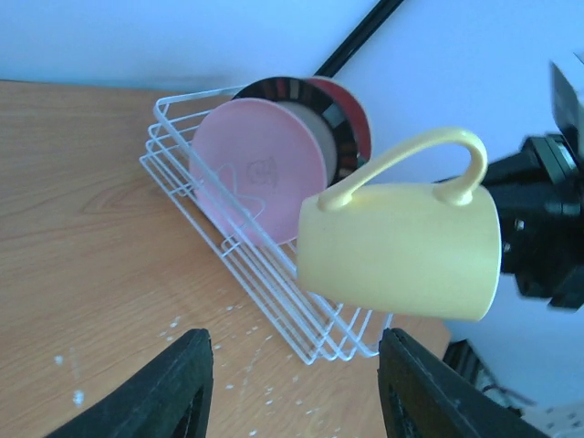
Is it false that the mug at x=392, y=248 sits left of the photo's centre?
yes
To put the mug at x=392, y=248 at the image centre by sliding the object itself, should it move left or right?
left
